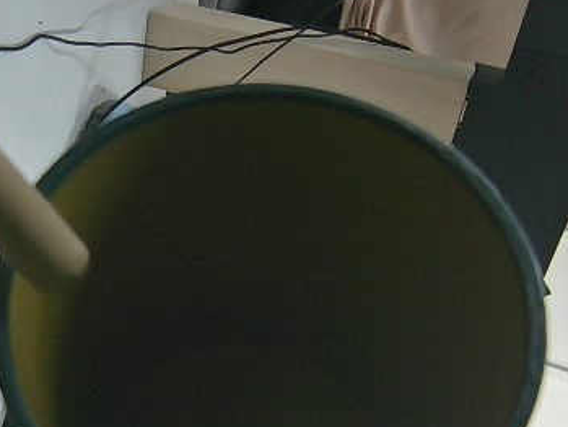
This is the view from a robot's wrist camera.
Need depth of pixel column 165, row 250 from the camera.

Approx. 14.2 centimeters.

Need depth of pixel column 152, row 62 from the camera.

Approx. 97.5 centimeters.

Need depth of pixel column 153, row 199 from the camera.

Approx. 13.1 centimeters.

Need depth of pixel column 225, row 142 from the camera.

Approx. 12.7 centimeters.

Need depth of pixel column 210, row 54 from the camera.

Approx. 95.0 centimeters.

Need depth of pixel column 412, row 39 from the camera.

Approx. 138.1 centimeters.

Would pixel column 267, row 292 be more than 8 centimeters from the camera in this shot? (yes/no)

Yes.

